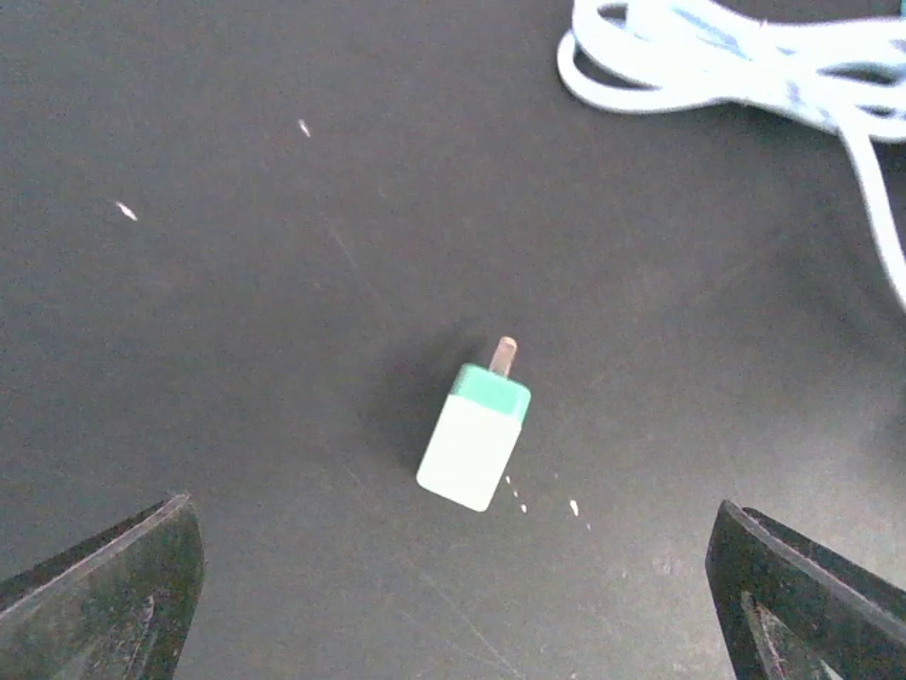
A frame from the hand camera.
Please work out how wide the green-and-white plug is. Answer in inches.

1.1 inches.

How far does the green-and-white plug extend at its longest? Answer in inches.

2.4 inches.

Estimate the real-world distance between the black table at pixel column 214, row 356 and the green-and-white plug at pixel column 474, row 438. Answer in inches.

4.6 inches.

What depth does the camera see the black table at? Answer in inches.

9.0 inches.

